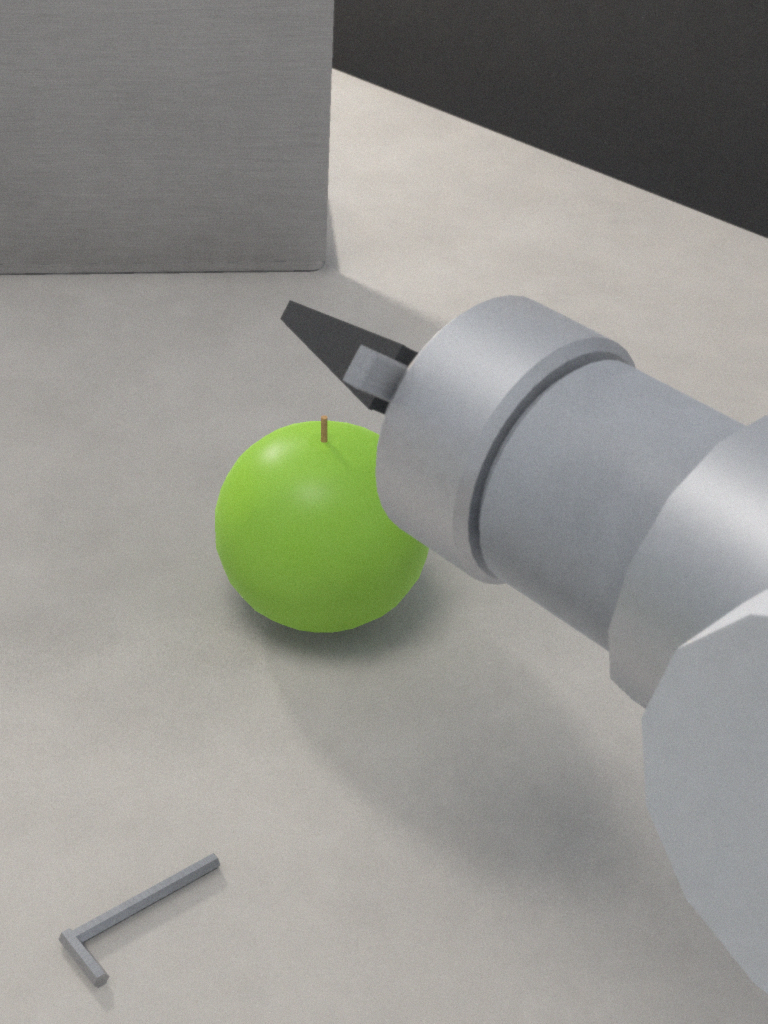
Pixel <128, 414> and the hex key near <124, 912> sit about 12.1 inches from each other.
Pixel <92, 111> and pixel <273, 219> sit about 4.5 inches from each other.
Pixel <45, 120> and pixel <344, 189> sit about 9.6 inches from each other.
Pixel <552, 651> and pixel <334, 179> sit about 18.9 inches from each other.
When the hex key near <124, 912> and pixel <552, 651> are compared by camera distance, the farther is pixel <552, 651>.
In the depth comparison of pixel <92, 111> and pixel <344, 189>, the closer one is pixel <92, 111>.
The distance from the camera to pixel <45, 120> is 29.5 inches.
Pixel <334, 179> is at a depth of 37.7 inches.
